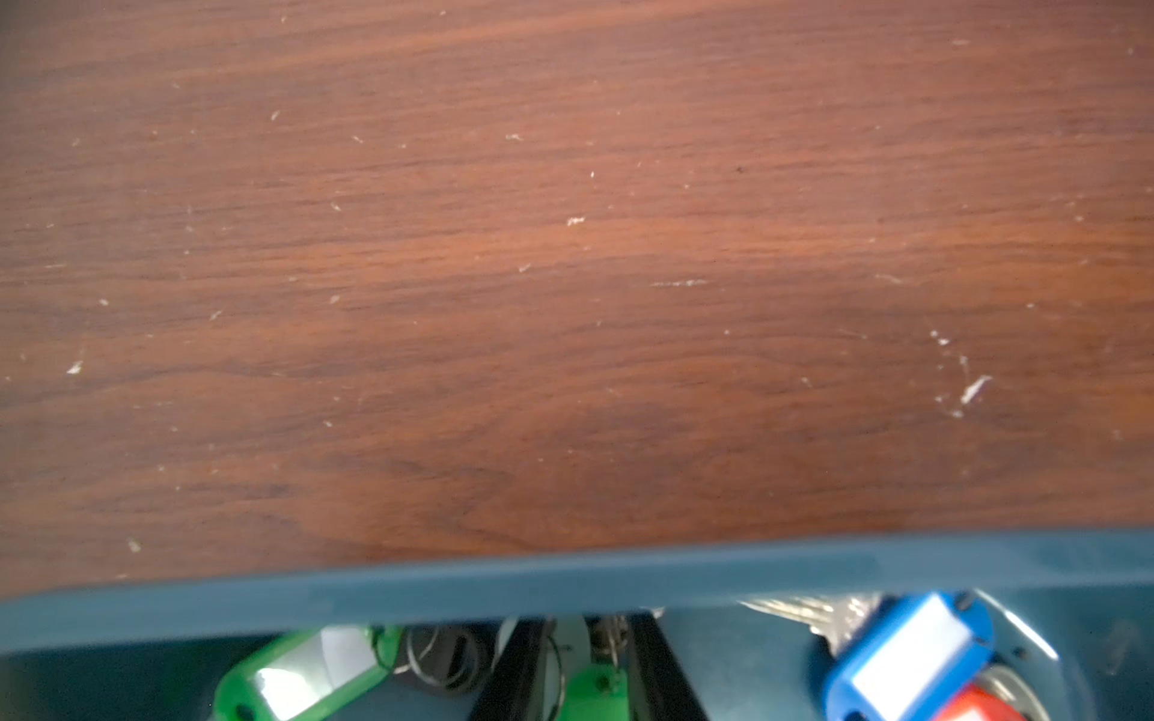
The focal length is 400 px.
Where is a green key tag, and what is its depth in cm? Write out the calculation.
Pixel: (314, 669)
Opposite edges: (227, 673), (389, 673)
Size in the image = 389 - 227 = 162 px
True size ≈ 4.0 cm
Depth = focal length · true size / size in the image = 400 · 4.0 / 162 = 9.9 cm
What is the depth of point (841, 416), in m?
0.114
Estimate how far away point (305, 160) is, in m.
0.126
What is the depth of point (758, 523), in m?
0.110
